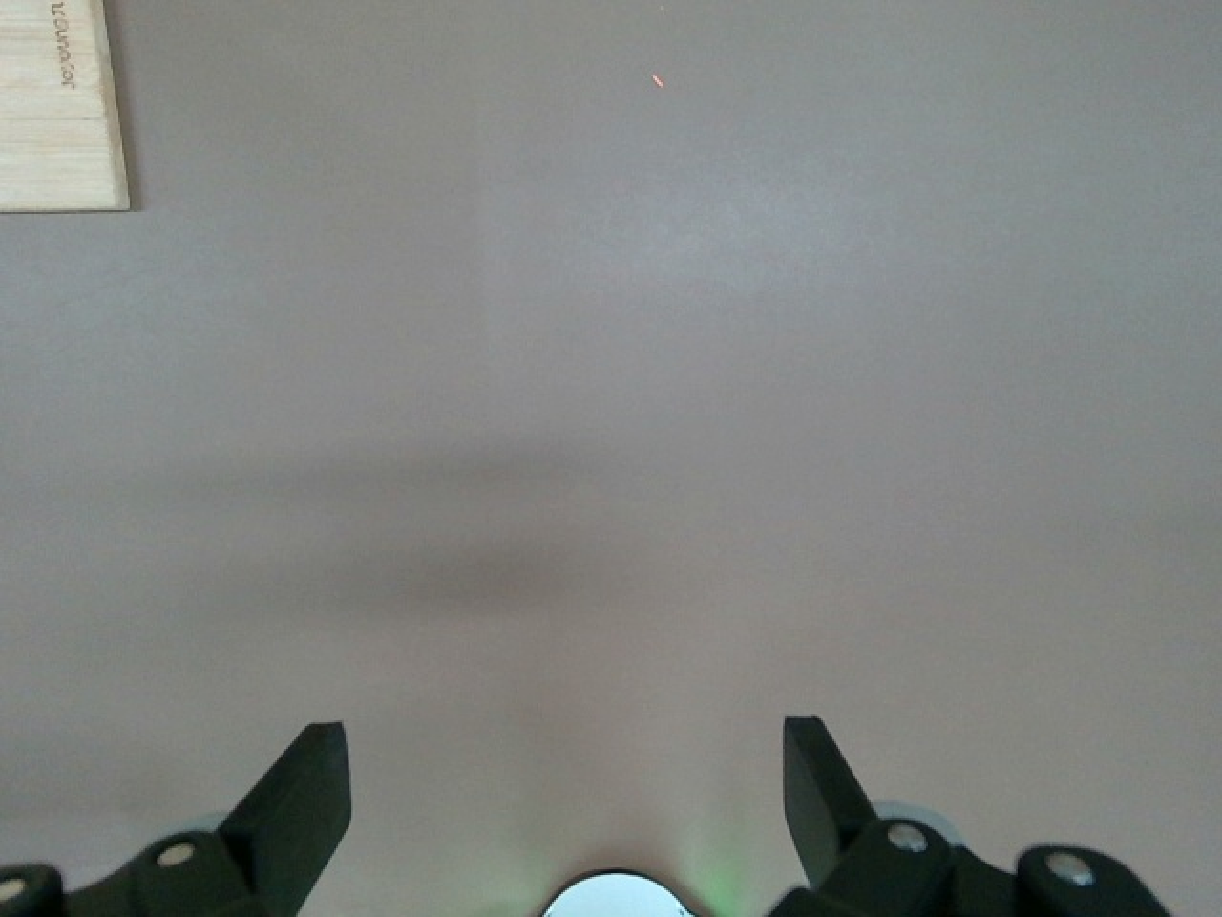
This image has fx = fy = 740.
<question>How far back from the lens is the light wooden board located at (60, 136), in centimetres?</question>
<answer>About 54.5 cm</answer>
